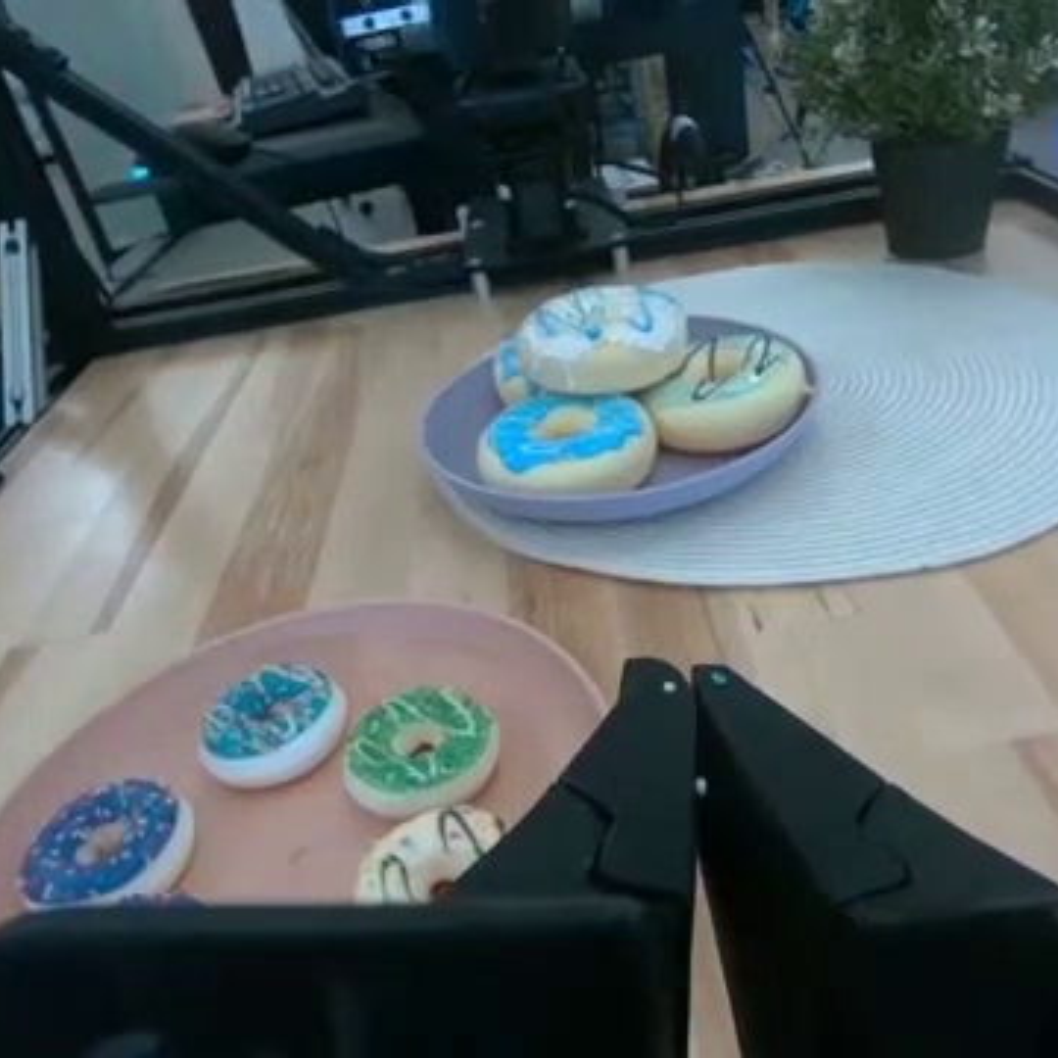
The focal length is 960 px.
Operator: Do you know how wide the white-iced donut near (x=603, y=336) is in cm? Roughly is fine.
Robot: 8
